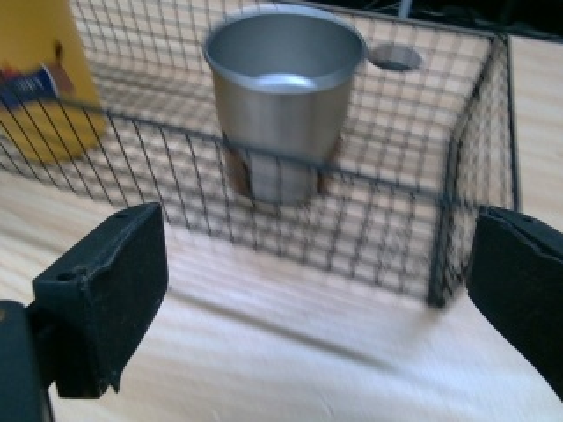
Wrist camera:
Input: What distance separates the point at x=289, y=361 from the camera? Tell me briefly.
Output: Maybe 6.9 inches.
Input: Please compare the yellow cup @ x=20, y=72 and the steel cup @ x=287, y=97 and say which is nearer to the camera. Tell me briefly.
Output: Going with the steel cup.
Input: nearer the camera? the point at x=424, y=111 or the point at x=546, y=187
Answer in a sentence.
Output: The point at x=546, y=187 is nearer the lens.
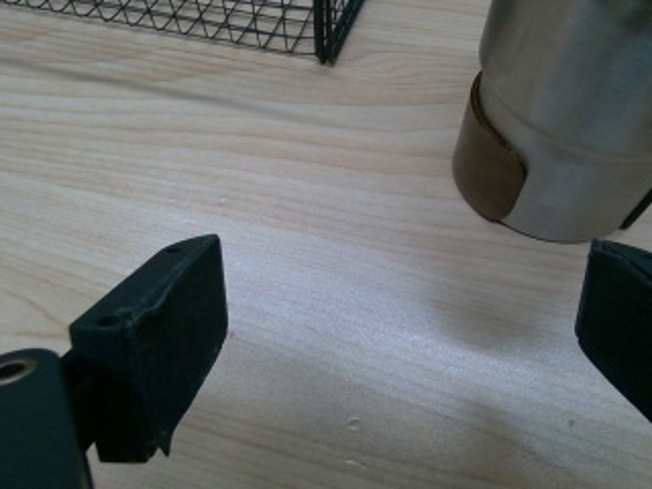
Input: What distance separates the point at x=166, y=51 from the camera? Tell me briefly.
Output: Maybe 8.3 inches.
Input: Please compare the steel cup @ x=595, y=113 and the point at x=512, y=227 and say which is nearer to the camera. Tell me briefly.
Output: Going with the steel cup @ x=595, y=113.
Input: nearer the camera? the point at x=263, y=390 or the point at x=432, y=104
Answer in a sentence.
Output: The point at x=263, y=390 is nearer the lens.
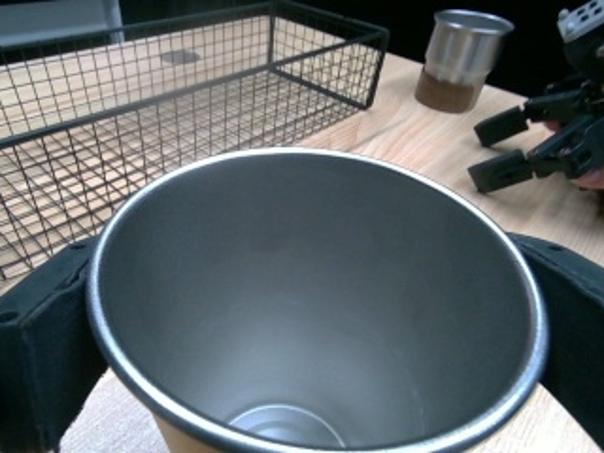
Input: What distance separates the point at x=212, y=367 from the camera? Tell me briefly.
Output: Maybe 4.7 inches.
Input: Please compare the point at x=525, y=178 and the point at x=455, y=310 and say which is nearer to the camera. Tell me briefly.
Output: Going with the point at x=455, y=310.
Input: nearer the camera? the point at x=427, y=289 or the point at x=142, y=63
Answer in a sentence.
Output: The point at x=427, y=289 is nearer the lens.
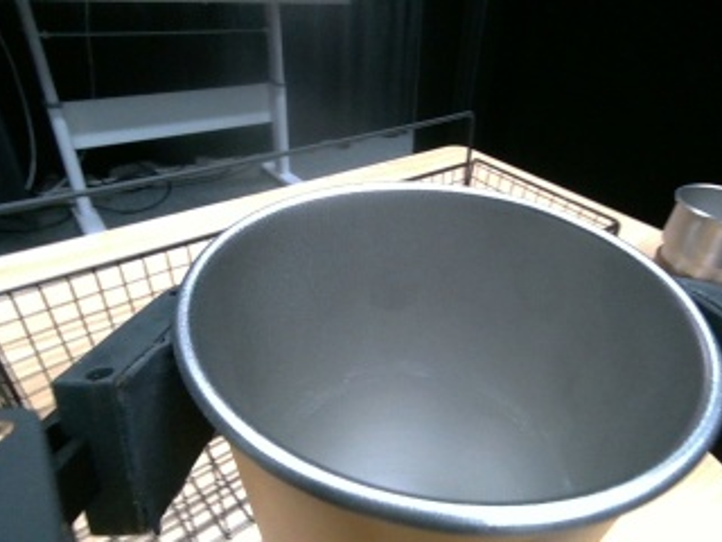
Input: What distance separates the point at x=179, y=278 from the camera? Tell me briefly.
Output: Maybe 15.7 inches.
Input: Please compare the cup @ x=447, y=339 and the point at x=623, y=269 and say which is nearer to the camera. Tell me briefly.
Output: Going with the point at x=623, y=269.
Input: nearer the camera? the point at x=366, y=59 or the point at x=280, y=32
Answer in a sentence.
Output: The point at x=280, y=32 is nearer the lens.
